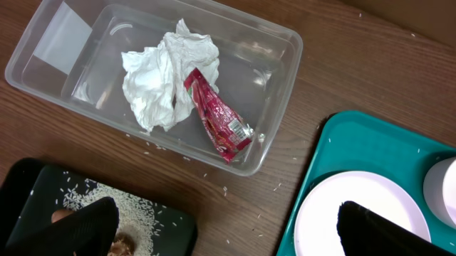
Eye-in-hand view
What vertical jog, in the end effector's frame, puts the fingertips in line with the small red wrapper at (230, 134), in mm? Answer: Move the gripper 86 mm down.
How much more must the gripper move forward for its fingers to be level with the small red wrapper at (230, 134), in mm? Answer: Around 234 mm forward.
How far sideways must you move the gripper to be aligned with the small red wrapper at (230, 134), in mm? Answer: 2 mm right, more or less.
